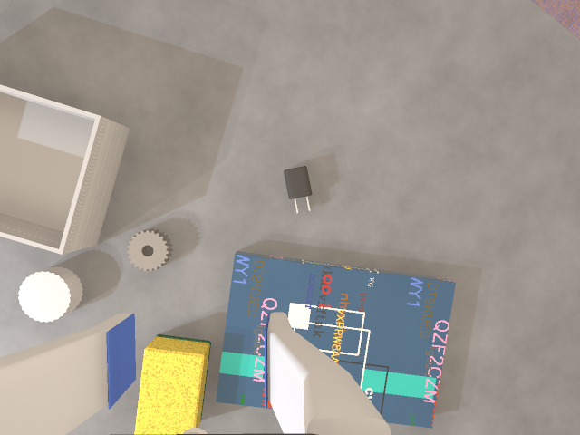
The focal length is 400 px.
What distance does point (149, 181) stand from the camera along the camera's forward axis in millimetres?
420

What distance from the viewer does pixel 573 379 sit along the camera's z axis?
442 mm

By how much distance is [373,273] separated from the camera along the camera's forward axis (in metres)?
0.412

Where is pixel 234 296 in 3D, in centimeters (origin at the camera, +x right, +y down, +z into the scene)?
(-5.8, 8.2, 41.1)

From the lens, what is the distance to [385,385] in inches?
16.52

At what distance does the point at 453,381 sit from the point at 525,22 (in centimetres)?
39.4

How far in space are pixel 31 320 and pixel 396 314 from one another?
0.390 m

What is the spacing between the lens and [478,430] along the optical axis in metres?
0.443

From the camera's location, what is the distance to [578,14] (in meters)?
1.119

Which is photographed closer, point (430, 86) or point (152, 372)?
point (152, 372)

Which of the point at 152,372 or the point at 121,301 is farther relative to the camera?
the point at 121,301

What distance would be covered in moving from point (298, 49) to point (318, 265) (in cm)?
22.7

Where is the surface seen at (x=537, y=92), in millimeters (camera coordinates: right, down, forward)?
(264, -133, 422)

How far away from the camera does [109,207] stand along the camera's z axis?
421 millimetres

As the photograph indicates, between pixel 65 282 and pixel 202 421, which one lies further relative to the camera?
pixel 202 421

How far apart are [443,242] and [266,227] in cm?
19.2

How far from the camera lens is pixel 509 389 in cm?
44.1
